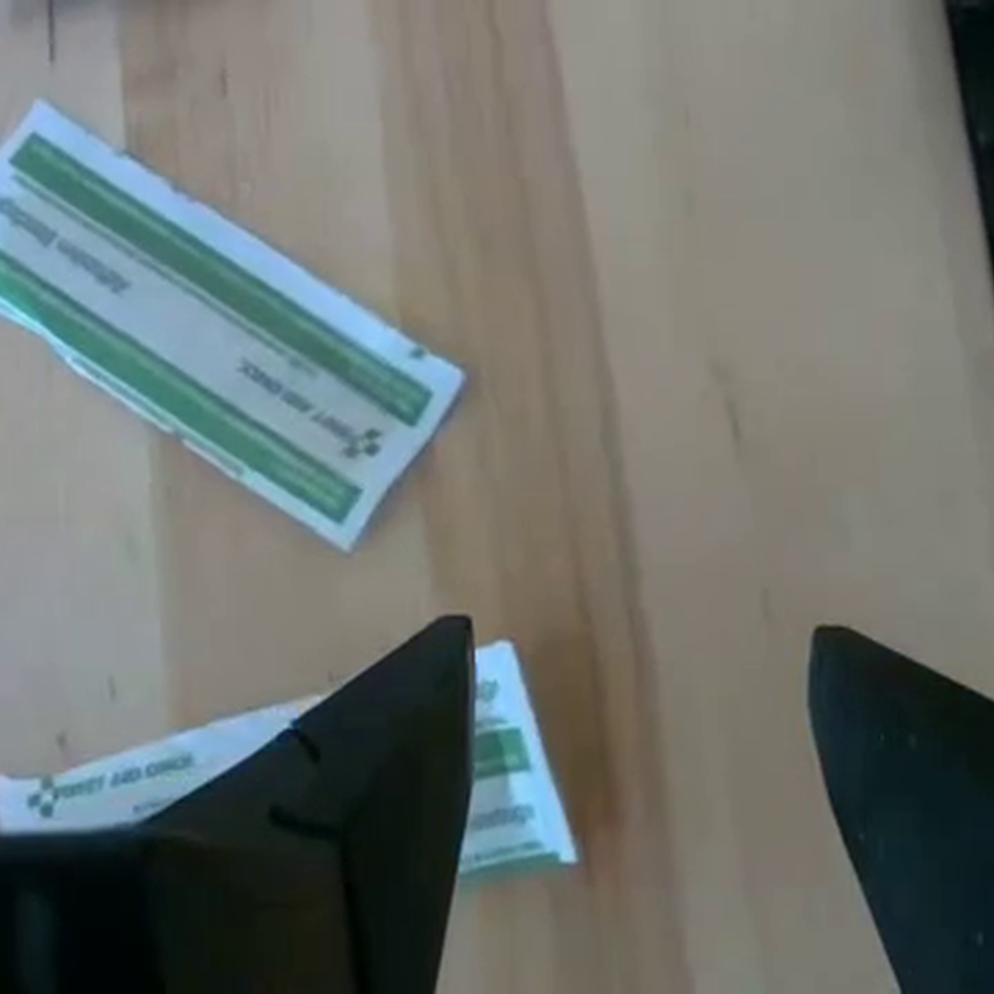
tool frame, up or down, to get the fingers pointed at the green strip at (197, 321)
Up.

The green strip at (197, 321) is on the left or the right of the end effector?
Left.

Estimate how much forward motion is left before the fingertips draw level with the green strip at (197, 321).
Around 0.052 metres.

